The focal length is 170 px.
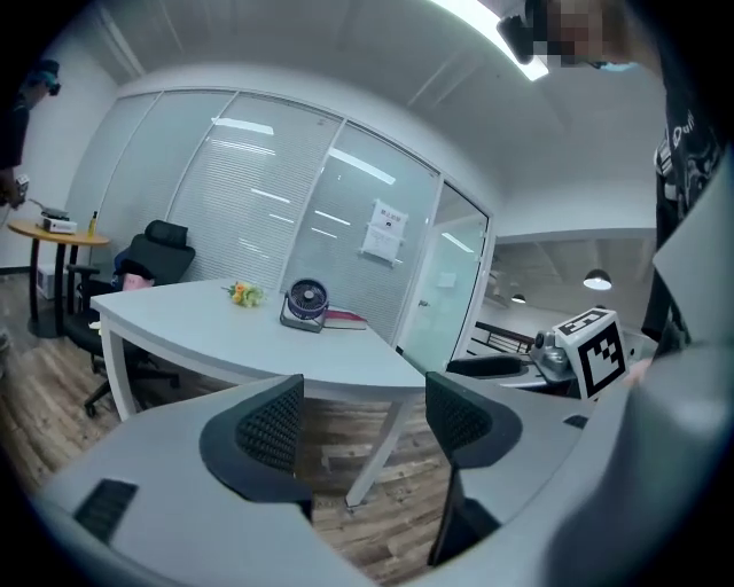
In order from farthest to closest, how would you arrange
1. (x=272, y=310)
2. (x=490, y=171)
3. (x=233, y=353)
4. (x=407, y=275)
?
(x=490, y=171)
(x=407, y=275)
(x=272, y=310)
(x=233, y=353)

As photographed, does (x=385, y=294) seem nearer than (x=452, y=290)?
Yes

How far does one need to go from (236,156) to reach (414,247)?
1746 millimetres

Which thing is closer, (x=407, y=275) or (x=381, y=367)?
(x=381, y=367)

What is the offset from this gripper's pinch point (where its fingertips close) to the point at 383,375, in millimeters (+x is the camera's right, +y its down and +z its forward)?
(35, 178, 356)

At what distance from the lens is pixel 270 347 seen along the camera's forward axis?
41.5 centimetres

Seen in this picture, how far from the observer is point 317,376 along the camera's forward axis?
0.36 m

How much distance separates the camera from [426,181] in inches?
62.00

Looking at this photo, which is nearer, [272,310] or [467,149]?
[272,310]

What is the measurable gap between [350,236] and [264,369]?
1.25 meters

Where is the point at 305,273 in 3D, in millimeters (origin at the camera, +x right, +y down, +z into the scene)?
(-487, -163, 1300)

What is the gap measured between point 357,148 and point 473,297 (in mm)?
2101

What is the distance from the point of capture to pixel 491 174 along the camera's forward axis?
190.8cm

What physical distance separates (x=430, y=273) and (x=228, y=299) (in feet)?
8.67

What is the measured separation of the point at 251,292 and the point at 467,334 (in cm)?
228.6

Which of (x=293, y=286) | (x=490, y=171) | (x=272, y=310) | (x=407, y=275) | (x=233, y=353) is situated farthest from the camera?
(x=490, y=171)

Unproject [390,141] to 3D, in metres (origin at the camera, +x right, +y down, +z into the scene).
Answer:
(0.214, -1.485, 1.358)

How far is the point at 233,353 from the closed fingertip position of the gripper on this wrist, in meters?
0.38

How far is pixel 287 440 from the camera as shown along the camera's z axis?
0.221ft

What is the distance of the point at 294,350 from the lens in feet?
1.49

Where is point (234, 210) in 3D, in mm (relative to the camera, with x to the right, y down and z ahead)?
(-1002, -631, 1037)

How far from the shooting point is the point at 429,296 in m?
2.63

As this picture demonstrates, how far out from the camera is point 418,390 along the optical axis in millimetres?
453

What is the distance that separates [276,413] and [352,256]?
140.4 cm

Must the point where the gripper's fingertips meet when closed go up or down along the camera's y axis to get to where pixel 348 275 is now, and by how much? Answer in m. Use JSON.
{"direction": "up", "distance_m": 0.208}

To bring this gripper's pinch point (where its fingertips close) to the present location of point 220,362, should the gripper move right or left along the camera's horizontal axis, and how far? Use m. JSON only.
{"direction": "left", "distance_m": 0.315}

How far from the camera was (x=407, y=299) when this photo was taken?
5.422 feet
